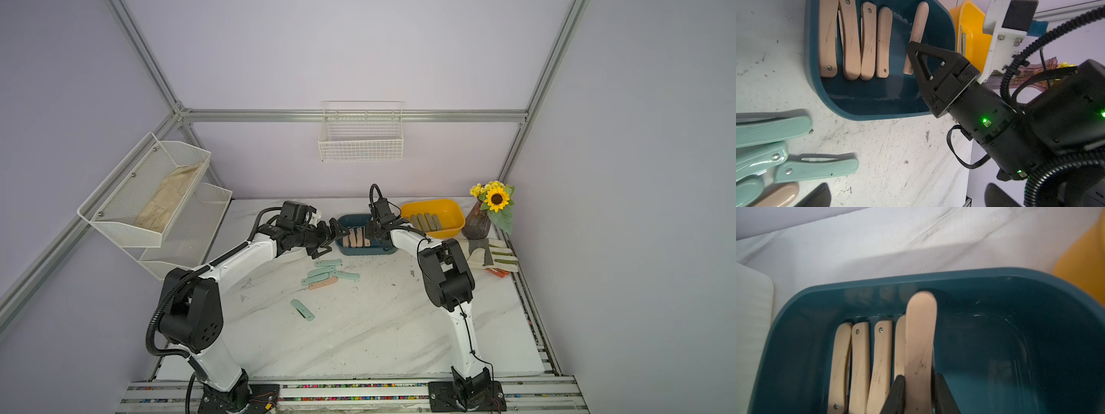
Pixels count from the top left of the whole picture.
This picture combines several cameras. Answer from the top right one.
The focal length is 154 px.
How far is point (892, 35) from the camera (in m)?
0.258
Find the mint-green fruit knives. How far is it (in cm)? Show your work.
Location: (748, 131)
Edges: (750, 121), (754, 145)
Size in the image = sqrt((754 - 750)**2 + (145 - 121)**2) = 24 px
Actual size ~ 2.1 cm
Depth = focal length * actual size / size in the image = 154 * 2.1 / 24 = 13.5 cm
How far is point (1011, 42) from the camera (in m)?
0.173
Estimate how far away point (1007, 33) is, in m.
0.168
